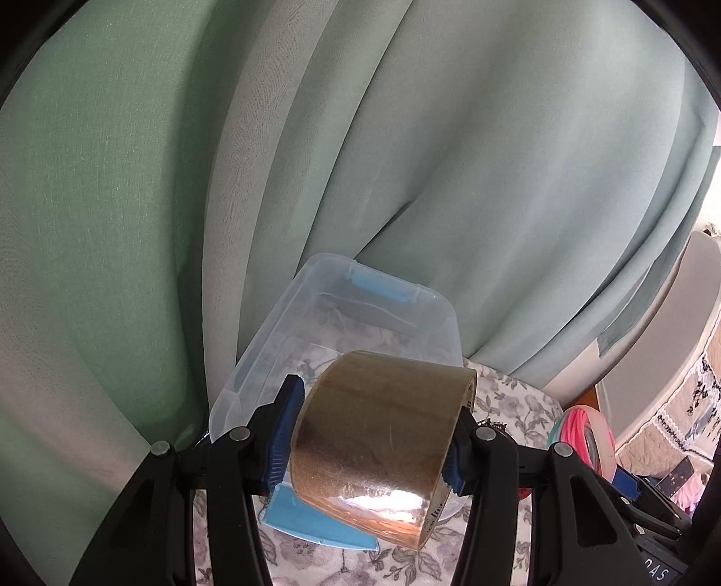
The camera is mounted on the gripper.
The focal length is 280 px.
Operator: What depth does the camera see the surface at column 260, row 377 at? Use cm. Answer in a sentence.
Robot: The surface at column 260, row 377 is at a depth of 23.8 cm.
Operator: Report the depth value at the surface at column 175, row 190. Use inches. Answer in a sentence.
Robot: The surface at column 175, row 190 has a depth from the camera of 7.4 in.
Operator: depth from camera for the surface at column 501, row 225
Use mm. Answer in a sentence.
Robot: Measured from the camera, the surface at column 501, row 225 is 337 mm away.
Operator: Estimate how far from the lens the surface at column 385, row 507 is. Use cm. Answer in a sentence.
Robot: The range from the camera to the surface at column 385, row 507 is 7.2 cm.
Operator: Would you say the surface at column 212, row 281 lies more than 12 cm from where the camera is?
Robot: Yes
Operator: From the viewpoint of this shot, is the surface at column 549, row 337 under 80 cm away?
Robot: Yes
